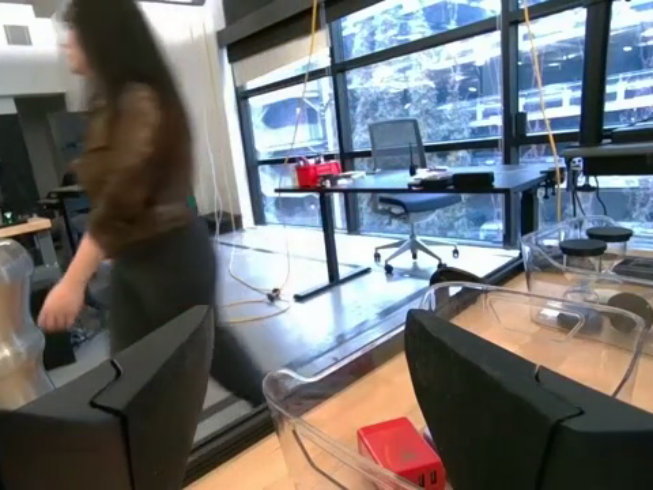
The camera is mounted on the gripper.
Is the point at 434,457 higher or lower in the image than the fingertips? lower
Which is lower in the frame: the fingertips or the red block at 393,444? the red block at 393,444
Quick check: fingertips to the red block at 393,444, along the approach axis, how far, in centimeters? about 17.7 cm
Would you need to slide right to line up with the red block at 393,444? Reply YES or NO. YES
